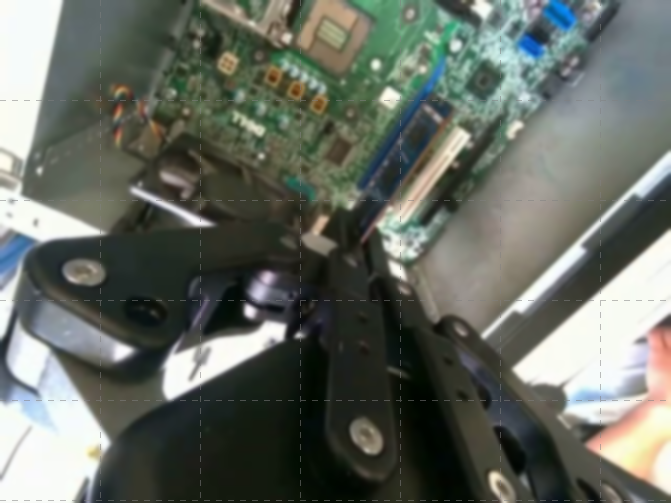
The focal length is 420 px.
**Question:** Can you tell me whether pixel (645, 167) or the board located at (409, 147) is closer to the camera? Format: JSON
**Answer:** {"value": "board located at (409, 147)"}

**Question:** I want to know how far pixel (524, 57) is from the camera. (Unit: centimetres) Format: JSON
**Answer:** {"value_cm": 29.3}

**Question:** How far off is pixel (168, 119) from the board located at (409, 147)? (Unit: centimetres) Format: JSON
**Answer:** {"value_cm": 22.6}

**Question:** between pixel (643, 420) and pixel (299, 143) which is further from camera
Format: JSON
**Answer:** {"value": "pixel (643, 420)"}

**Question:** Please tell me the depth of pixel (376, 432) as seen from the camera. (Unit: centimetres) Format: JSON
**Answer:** {"value_cm": 6.4}

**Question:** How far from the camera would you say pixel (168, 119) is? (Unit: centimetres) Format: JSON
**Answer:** {"value_cm": 29.9}

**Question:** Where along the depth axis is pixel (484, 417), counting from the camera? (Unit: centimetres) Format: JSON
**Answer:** {"value_cm": 7.8}

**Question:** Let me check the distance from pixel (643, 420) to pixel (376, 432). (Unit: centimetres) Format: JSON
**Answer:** {"value_cm": 86.4}

